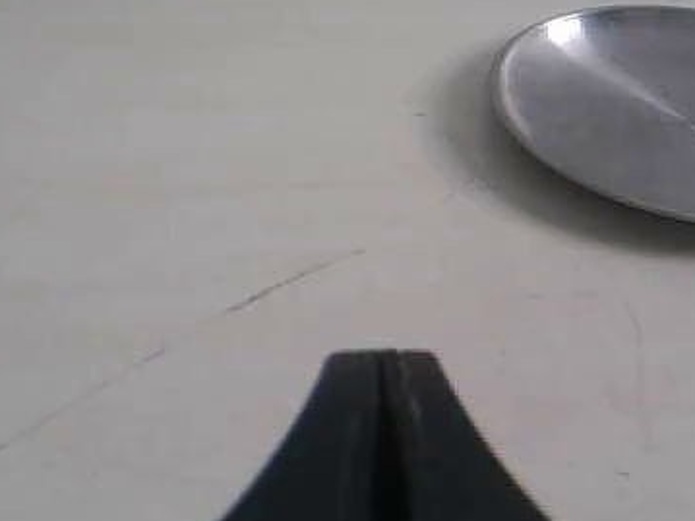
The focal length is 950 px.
Please compare the spot at pixel 655,463 and the spot at pixel 268,99 and say which is nearer to the camera.
Answer:
The spot at pixel 655,463.
Is the spot at pixel 204,328 more in the foreground than the spot at pixel 80,99? Yes or no?
Answer:
Yes.
Which of the spot at pixel 539,461 or the spot at pixel 148,272 is the shorter distance from the camera?
Answer:
The spot at pixel 539,461.
From the viewpoint of this shot, is the spot at pixel 655,225 under 30 in away? Yes or no?
Answer:
Yes.
Give an estimate of the distance between the spot at pixel 539,461 and the spot at pixel 204,328.
Answer:
5.3 in.
I'm wondering how far the spot at pixel 268,99 is from the spot at pixel 655,225.
Answer:
8.1 in.
